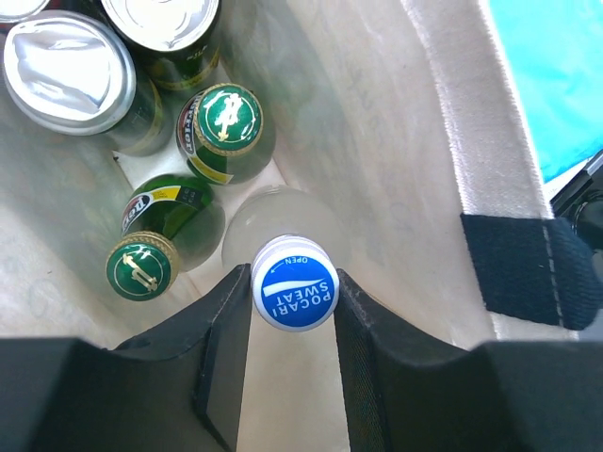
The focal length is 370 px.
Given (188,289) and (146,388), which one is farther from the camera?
(188,289)

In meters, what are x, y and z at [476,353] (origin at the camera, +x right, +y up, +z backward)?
(0.018, -0.012, -0.036)

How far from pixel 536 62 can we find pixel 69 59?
1.224 feet

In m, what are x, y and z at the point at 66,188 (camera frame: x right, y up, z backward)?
(-0.139, 0.025, -0.223)

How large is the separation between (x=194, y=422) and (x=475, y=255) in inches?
3.97

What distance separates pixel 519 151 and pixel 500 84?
0.73 inches

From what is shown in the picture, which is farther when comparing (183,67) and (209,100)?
(183,67)

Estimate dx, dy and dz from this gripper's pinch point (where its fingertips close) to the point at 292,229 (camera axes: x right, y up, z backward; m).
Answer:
(0.001, 0.018, -0.025)

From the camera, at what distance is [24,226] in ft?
0.538

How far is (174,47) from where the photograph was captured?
17.2cm

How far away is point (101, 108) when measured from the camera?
16.9 cm

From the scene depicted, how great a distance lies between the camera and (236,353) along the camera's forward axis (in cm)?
10.7

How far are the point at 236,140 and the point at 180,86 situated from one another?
0.124 meters

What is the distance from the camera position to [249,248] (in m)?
0.187

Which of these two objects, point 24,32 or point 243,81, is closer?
point 24,32

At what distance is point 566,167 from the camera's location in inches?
14.19

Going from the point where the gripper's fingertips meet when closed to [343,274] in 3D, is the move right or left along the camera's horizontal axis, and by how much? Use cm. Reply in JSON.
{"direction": "right", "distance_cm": 1.9}

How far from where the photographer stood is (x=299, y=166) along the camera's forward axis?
27.8cm

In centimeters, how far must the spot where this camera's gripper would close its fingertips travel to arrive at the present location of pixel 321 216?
4.7

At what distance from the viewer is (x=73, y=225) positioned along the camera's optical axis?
8.08 inches

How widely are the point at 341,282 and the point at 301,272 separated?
14 mm

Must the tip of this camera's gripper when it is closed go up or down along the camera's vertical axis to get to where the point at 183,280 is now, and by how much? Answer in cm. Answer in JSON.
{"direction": "down", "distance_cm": 2.6}

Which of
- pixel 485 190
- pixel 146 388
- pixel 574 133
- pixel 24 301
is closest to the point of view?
pixel 146 388

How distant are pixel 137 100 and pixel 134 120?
0.044 feet

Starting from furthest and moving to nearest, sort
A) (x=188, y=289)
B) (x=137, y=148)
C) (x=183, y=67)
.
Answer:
1. (x=188, y=289)
2. (x=137, y=148)
3. (x=183, y=67)

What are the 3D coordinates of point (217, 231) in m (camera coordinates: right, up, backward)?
(-0.051, -0.001, -0.243)

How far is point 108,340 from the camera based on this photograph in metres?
0.171
